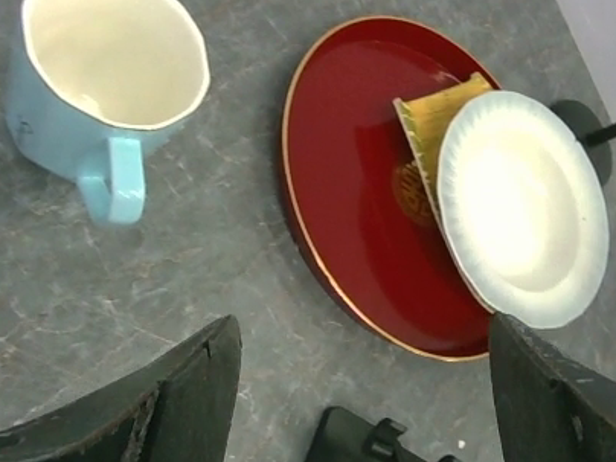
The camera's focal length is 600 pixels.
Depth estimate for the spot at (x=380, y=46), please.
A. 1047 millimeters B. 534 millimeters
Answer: B. 534 millimeters
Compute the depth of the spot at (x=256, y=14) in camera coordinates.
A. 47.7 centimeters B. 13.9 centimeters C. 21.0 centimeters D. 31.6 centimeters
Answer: A. 47.7 centimeters
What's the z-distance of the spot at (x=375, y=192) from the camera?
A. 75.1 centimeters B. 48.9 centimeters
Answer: B. 48.9 centimeters
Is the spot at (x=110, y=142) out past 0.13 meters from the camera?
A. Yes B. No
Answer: A. Yes
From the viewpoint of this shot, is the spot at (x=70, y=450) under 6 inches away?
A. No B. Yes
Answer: B. Yes
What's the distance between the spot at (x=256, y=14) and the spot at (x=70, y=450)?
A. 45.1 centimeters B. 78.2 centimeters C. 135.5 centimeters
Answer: A. 45.1 centimeters
